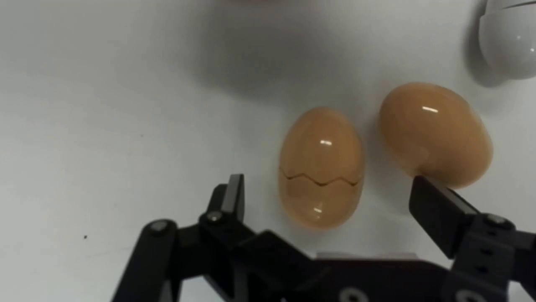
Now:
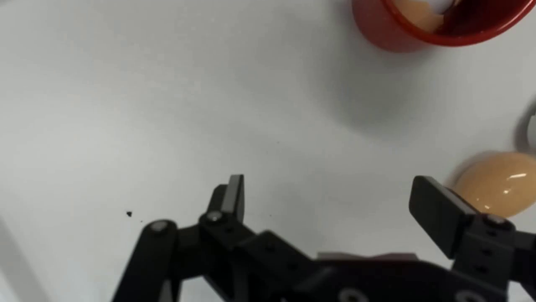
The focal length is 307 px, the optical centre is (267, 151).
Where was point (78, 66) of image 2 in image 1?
out of view
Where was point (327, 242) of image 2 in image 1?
hidden
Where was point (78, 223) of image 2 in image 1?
out of view
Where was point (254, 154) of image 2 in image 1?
[112, 160]
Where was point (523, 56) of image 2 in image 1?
out of view
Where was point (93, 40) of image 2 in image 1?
out of view
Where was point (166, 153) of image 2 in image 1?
out of view
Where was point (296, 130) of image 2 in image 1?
[162, 113]
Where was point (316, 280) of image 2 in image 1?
on the gripper
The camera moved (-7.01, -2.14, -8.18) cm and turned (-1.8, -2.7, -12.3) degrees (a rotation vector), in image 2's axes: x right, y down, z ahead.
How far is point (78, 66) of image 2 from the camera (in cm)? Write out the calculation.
Match in image 1: out of view, so can't triangulate
Depth by eye ≈ 26.5 cm
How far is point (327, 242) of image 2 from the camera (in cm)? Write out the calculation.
Match in image 1: hidden, so can't triangulate
Depth by eye ≈ 28.2 cm
